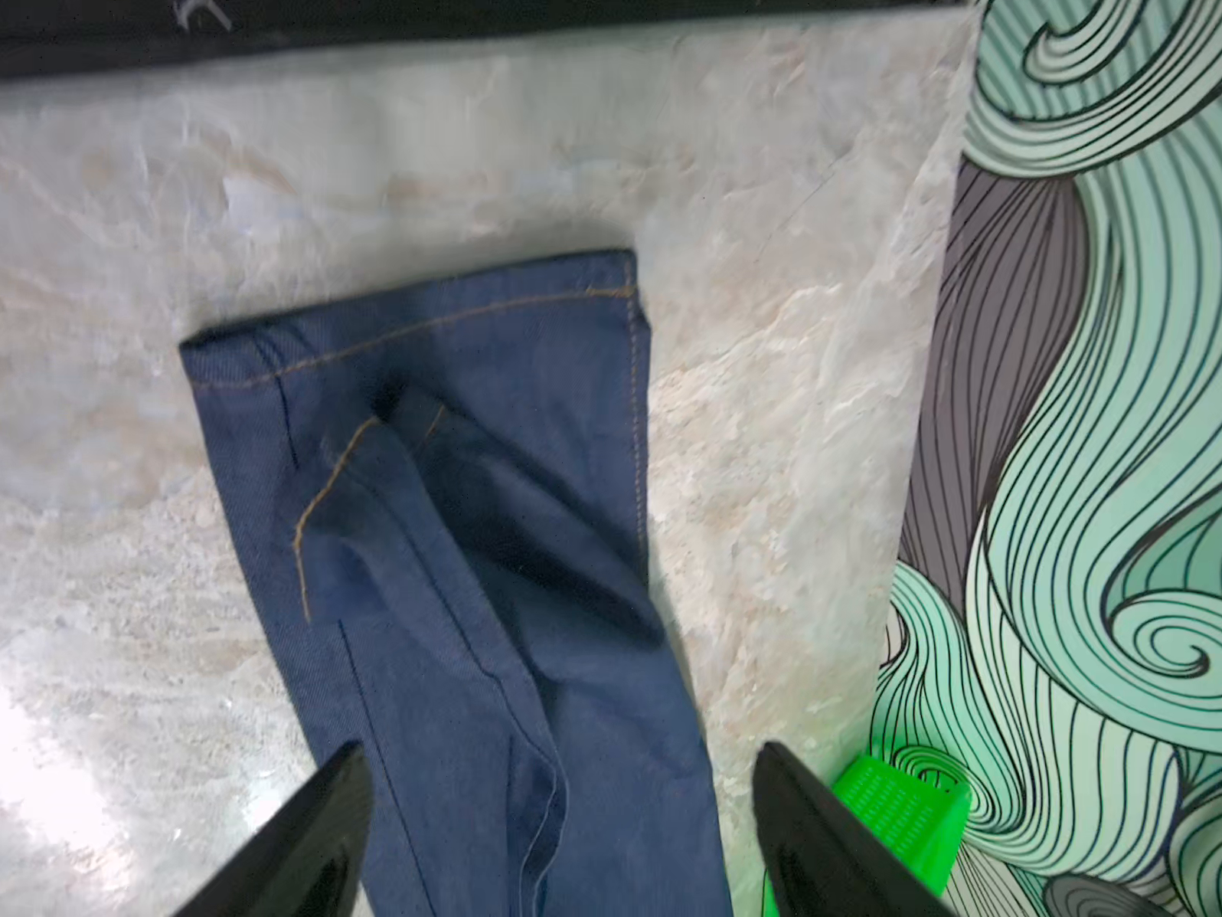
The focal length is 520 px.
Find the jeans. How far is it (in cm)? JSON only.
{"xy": [426, 424], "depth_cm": 17.7}
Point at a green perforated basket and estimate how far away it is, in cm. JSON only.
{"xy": [911, 813], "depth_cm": 53.5}
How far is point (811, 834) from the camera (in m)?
0.073
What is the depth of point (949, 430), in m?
0.443
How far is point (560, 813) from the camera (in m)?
0.233
